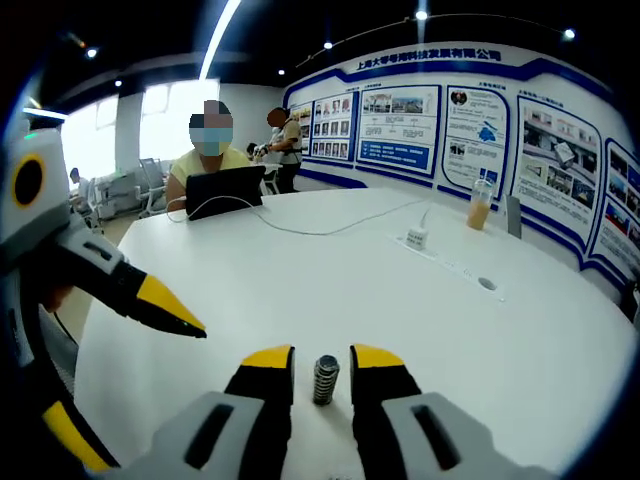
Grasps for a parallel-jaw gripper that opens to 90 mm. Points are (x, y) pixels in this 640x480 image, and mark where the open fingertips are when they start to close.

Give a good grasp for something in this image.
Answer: [[298, 380], [350, 387]]

